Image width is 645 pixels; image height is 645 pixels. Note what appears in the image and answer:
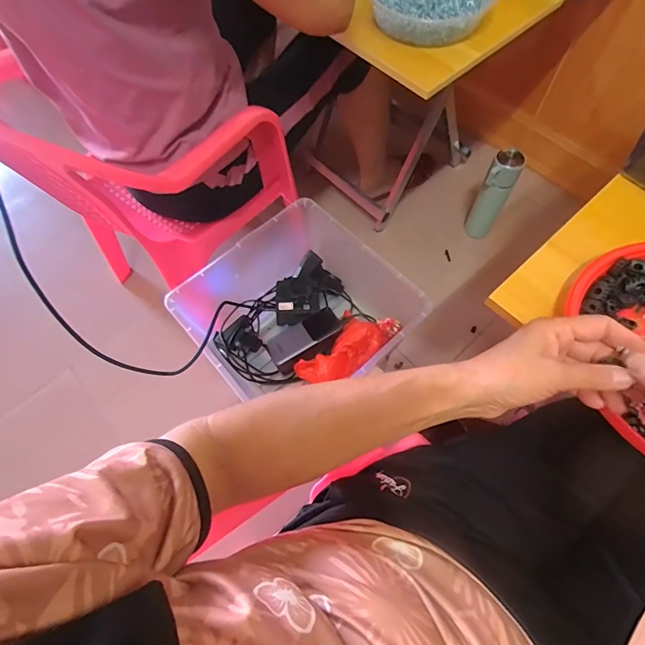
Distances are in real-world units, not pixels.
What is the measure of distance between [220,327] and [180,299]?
3.90 inches

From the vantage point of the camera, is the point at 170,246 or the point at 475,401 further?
the point at 170,246

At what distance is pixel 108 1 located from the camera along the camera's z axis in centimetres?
45.2

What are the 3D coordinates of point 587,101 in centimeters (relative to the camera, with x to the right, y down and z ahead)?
(65.5, -54.7, 98.3)

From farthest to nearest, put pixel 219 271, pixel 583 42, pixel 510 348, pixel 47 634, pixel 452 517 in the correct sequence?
pixel 583 42, pixel 219 271, pixel 452 517, pixel 510 348, pixel 47 634

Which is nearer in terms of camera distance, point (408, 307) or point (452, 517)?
point (452, 517)

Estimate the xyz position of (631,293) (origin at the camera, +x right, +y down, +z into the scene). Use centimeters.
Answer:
(31.4, -2.9, 40.3)

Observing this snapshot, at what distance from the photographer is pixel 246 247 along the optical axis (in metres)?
0.675

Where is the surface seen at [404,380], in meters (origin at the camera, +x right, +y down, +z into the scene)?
(0.067, 0.047, 0.323)

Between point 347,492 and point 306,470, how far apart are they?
139 mm

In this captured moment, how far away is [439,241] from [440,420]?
34.10 inches

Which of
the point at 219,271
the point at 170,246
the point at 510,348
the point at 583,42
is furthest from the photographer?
the point at 583,42

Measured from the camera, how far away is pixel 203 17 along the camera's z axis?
0.511 m

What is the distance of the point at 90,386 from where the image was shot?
3.290 feet

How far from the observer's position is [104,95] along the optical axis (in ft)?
1.781

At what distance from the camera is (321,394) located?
0.330m

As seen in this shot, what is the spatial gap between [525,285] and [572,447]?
0.199m

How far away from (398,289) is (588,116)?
0.821 meters

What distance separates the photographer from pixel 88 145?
0.668 metres

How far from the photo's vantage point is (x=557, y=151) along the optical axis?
110.5 centimetres

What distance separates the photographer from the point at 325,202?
3.947 ft

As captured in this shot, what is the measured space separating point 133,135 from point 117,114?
0.029 m

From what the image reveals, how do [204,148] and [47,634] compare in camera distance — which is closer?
[47,634]
